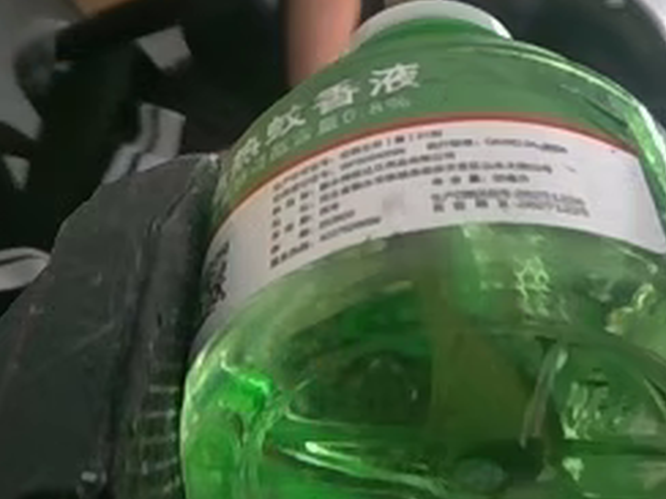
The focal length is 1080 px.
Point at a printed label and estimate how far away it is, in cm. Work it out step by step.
Position in the image: (454, 173)
Edges: (210, 256), (640, 166)
Size in the image = sqrt((640 - 210)^2 + (256 - 166)^2) = 439 px
Real size: about 3.2 cm
Depth = focal length * real size / size in the image = 1080 * 3.2 / 439 = 7.9 cm
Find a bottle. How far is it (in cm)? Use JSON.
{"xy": [473, 394], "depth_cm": 7.5}
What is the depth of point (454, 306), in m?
0.070
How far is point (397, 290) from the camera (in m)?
0.070
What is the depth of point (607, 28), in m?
0.359
